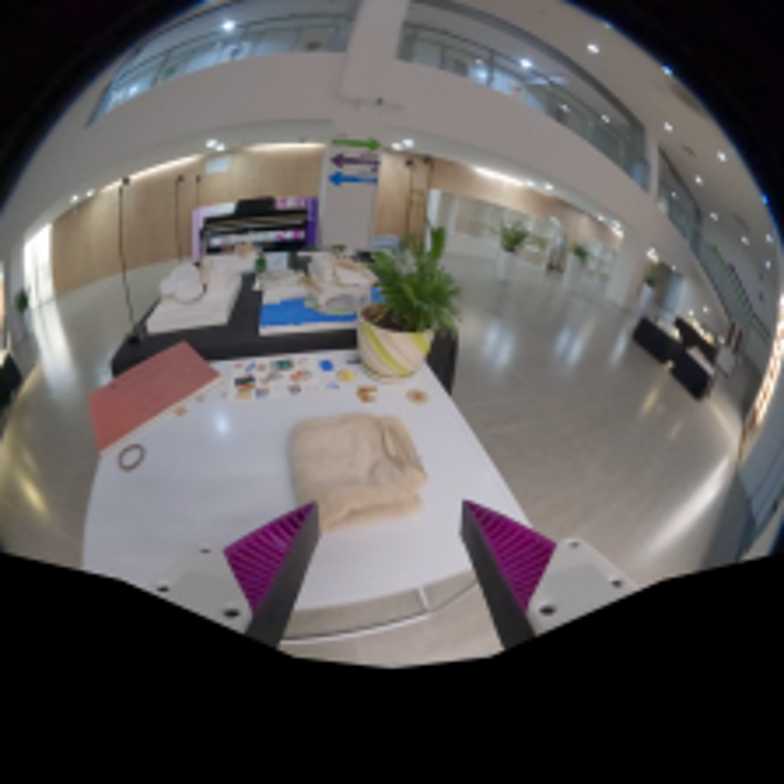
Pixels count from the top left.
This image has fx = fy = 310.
1. If the yellow pot at (404, 323) were pushed to the beige towel at (355, 470), would it move closer to the viewer or farther from the viewer?
1: farther 2: closer
2
2. Which way, left or right, should the keyboard at (253, 225) be dragged across the image to reach the yellow pot at (404, 323)?
1: left 2: right
2
3. Quick check: is the beige towel at (355, 470) more than 5 inches wide?
1: Yes 2: No
1
4. For reaching the keyboard at (253, 225), does the beige towel at (355, 470) go up or down in the picture?
1: up 2: down
1
5. Judging by the image, which way, down or up, should the yellow pot at (404, 323) go to reach the beige towel at (355, 470)?
1: down 2: up
1
6. Choose farther or closer: relative to the camera, which way must the keyboard at (253, 225) move to reach the yellow pot at (404, 323)?
1: closer 2: farther
1
